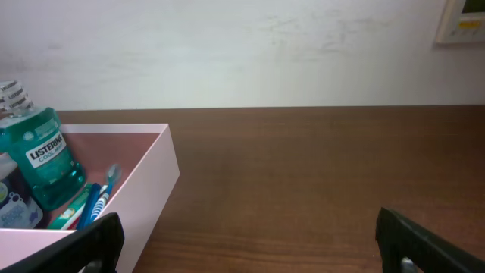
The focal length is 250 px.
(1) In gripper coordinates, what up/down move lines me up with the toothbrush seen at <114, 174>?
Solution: 0.149 meters down.
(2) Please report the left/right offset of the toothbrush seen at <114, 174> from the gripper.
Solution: 0.205 meters to the left.
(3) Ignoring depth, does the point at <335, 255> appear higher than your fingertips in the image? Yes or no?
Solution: No.
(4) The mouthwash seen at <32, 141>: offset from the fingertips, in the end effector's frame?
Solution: 0.262 meters to the left, 0.062 meters down and 0.201 meters forward.
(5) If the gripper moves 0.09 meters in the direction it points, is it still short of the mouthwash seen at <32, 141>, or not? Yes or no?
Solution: Yes.
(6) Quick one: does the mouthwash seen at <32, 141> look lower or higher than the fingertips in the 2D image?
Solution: Higher.
